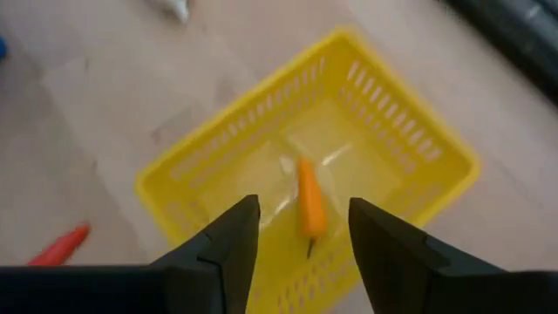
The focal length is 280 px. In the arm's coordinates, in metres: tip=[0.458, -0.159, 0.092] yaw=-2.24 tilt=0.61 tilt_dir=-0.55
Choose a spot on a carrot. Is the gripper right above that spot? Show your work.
Carrot: pixel (309, 208)
Going straight down, the gripper lands at: (306, 216)
Offset right in the picture ≈ 0.002 m
Offset up in the picture ≈ 0.005 m
Picture right, in the arm's axes = (cos(yaw), sin(yaw)) = (cos(-2.24), sin(-2.24)) = (-0.620, -0.784)
Picture up, in the arm's axes = (-sin(yaw), cos(yaw)) = (0.784, -0.620)
Move = offset right · picture right + offset up · picture up = 0.002 · (-0.620, -0.784) + 0.005 · (0.784, -0.620) = (0.003, -0.005) m
Goal = tip + move = (0.458, -0.159) + (0.003, -0.005) = (0.461, -0.164) m
Distance to move = √(0.003² + (-0.005)²) = 0.006 m
Lined up (within 0.02 m)? 0.006 < 0.02, so yes
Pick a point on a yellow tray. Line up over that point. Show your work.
Yellow tray: pixel (418, 131)
Going straight down, the gripper lands at: (306, 216)
Offset right in the picture ≈ 0.065 m
Offset up in the picture ≈ 0.046 m
Picture right, in the arm's axes = (cos(yaw), sin(yaw)) = (cos(-2.24), sin(-2.24)) = (-0.620, -0.784)
Picture up, in the arm's axes = (-sin(yaw), cos(yaw)) = (0.784, -0.620)
Move = offset right · picture right + offset up · picture up = 0.065 · (-0.620, -0.784) + 0.046 · (0.784, -0.620) = (-0.004, -0.079) m
Goal = tip + move = (0.458, -0.159) + (-0.004, -0.079) = (0.454, -0.238) m
Distance to move = √((-0.004)² + (-0.079)²) = 0.079 m
Already lined up (within 0.02 m)? 0.079 ≥ 0.02, so no
